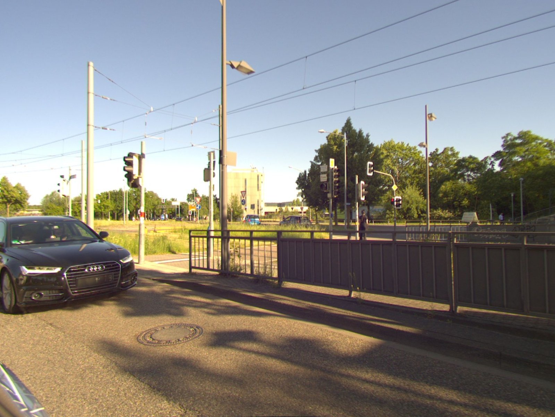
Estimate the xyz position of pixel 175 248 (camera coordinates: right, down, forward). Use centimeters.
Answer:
(-387, 148, 1323)

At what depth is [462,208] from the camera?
60533mm

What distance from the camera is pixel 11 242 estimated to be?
6617mm

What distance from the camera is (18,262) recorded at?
19.1ft

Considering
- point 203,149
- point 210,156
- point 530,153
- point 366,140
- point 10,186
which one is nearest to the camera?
point 210,156

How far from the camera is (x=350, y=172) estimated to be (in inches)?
1578

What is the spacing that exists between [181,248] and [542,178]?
61650 millimetres

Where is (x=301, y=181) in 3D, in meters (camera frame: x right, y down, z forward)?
(3.51, -3.68, 49.03)

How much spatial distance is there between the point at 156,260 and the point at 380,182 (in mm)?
32565

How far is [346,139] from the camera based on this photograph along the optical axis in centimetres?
4038

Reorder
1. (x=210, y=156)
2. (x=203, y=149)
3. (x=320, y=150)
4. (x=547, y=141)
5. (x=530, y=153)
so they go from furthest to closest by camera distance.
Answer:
(x=547, y=141), (x=530, y=153), (x=320, y=150), (x=203, y=149), (x=210, y=156)

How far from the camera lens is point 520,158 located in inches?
2286

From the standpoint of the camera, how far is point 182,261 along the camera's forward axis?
34.9 ft

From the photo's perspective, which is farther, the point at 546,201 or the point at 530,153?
the point at 530,153

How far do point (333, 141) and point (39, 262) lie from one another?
3749cm

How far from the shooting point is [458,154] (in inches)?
2819

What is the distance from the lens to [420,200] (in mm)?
60316

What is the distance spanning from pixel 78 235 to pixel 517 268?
800 centimetres

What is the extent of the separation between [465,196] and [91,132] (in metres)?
62.2

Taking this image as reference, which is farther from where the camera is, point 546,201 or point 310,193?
point 546,201

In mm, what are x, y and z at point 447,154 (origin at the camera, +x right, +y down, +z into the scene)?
(35063, -10723, 70570)

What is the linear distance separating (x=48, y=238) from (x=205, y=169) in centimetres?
567

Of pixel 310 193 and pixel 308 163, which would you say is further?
pixel 308 163
